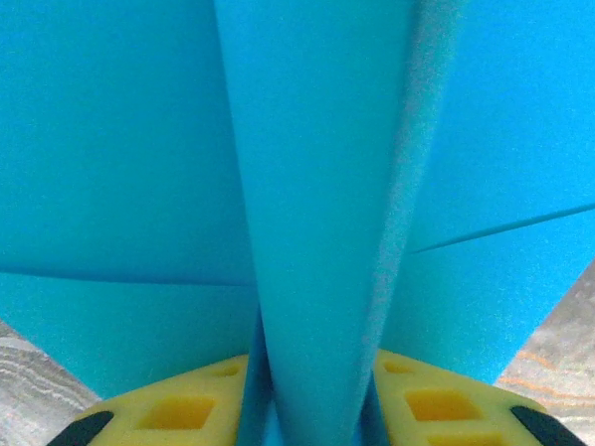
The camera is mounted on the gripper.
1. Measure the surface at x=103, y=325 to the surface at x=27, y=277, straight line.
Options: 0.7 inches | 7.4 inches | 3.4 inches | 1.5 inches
0.7 inches
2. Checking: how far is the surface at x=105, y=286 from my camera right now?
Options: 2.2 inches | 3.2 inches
3.2 inches
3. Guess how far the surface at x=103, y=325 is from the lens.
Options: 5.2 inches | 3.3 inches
3.3 inches
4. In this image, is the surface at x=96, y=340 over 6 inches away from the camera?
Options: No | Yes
No
